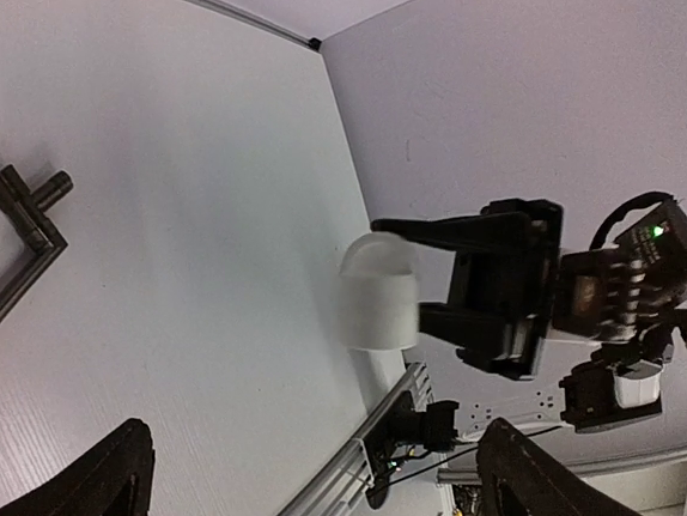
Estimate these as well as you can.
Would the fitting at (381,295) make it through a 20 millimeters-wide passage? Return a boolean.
False
